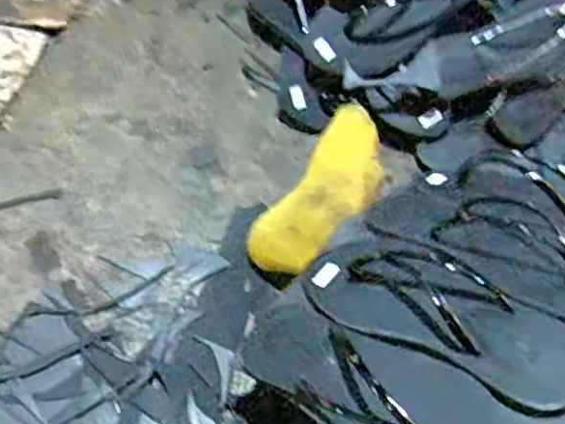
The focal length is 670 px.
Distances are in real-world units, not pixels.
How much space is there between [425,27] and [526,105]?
151 millimetres

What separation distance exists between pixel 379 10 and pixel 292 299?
0.357 metres

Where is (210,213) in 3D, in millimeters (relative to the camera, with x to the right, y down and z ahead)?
(-84, 2, 767)

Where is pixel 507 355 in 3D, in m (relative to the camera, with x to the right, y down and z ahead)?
(0.163, 0.104, 0.485)

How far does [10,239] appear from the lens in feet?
2.415

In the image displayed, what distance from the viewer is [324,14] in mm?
799

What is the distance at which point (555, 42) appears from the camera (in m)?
0.779

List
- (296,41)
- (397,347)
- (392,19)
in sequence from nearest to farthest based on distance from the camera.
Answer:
(397,347) < (392,19) < (296,41)

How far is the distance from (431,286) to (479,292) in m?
0.037

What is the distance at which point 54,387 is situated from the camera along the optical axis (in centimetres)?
64.0

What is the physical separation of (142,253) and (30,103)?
261 millimetres

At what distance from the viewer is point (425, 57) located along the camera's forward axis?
773 mm

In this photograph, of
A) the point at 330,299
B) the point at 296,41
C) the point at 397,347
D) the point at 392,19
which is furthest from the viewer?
the point at 296,41

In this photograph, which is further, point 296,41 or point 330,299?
point 296,41

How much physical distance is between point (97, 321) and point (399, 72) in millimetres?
434

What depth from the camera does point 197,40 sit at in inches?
35.42

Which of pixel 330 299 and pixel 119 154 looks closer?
pixel 330 299

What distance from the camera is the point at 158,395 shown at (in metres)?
0.643

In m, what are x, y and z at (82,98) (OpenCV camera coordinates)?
(-0.255, -0.145, 0.847)

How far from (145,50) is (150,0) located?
87 mm

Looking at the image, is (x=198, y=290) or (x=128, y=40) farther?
(x=128, y=40)

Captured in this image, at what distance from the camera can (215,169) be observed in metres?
0.802

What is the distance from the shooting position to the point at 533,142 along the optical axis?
2.601ft
